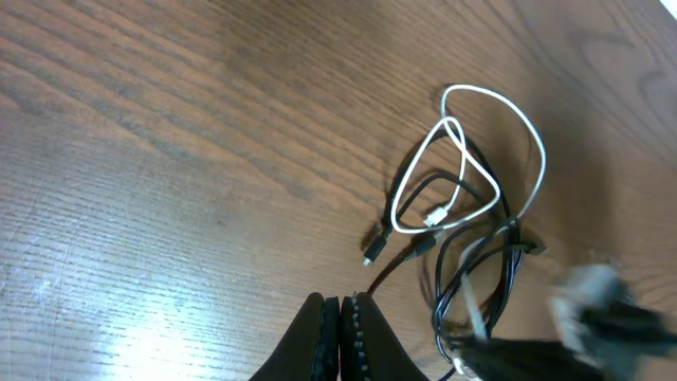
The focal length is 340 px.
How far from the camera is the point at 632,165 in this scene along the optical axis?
17.15 inches

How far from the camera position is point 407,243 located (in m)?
0.311

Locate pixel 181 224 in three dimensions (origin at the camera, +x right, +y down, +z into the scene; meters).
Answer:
(-0.108, 0.023, 0.232)

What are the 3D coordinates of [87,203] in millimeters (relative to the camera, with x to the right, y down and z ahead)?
(-155, 8, 208)

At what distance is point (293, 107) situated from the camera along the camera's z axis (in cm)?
25.0

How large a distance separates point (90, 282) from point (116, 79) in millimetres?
127

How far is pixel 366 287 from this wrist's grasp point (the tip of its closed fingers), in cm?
21.2

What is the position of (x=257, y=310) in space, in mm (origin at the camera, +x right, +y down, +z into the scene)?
(-64, 92, 263)

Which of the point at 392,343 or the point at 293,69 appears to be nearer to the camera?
the point at 392,343

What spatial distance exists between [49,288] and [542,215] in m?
0.438

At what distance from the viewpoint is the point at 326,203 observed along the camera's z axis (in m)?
0.272

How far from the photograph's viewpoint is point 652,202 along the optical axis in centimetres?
46.8

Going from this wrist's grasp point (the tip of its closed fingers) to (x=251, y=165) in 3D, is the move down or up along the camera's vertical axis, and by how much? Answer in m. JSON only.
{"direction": "up", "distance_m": 0.052}

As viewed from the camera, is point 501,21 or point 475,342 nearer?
point 475,342

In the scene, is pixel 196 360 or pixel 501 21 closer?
pixel 196 360

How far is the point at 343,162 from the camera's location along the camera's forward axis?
0.893ft

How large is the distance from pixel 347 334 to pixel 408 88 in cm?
24.7

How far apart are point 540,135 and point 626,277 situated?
0.927ft

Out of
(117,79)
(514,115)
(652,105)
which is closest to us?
(117,79)

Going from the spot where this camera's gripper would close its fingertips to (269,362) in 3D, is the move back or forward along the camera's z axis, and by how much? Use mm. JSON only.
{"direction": "back", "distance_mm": 35}

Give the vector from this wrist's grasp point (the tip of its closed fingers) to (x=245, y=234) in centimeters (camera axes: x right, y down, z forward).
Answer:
(-6.8, -0.2, 15.5)

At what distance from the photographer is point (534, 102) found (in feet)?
1.141

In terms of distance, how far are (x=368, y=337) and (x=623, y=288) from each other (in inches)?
8.04

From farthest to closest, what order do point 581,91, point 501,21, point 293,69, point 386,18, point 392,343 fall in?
point 581,91 → point 501,21 → point 386,18 → point 293,69 → point 392,343

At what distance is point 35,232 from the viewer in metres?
0.200

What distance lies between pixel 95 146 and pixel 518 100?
0.355m

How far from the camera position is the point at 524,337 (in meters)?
0.401
